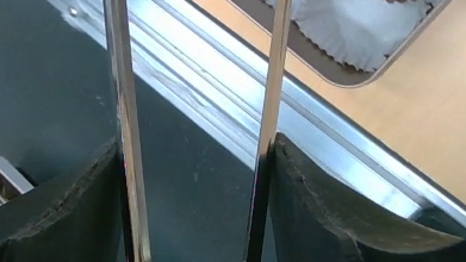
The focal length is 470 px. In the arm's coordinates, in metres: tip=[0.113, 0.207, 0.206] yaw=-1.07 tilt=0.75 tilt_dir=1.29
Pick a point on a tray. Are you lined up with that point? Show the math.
Tray: pixel (343, 76)
Where the gripper would land, going straight down: (360, 27)
Gap right in the picture ≈ 0.002 m
Gap up in the picture ≈ -0.021 m
Picture right, in the arm's axes = (cos(yaw), sin(yaw)) = (cos(-1.07), sin(-1.07)) = (0.480, -0.877)
Picture up, in the arm's axes = (-sin(yaw), cos(yaw)) = (0.877, 0.480)
Move = gap right × picture right + gap up × picture up = 0.002 × (0.480, -0.877) + (-0.021) × (0.877, 0.480) = (-0.017, -0.012) m
Target = tip + move = (0.113, 0.207) + (-0.017, -0.012) = (0.096, 0.195) m
Distance to move = √((-0.017)² + (-0.012)²) = 0.021 m
Lined up (within 0.02 m)? 0.021 ≥ 0.02, so no
